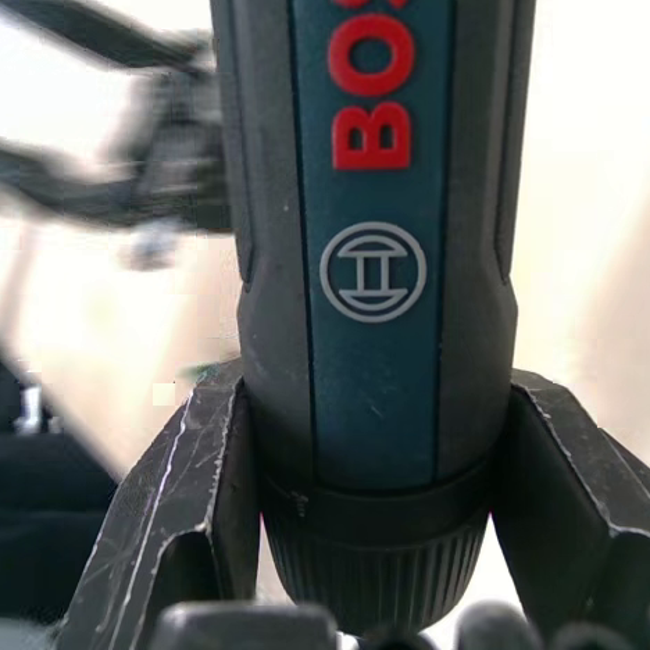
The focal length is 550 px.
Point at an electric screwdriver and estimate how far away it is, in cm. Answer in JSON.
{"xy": [375, 95], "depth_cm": 5.5}
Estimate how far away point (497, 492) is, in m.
0.080
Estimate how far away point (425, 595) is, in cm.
8.0
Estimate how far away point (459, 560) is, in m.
0.080
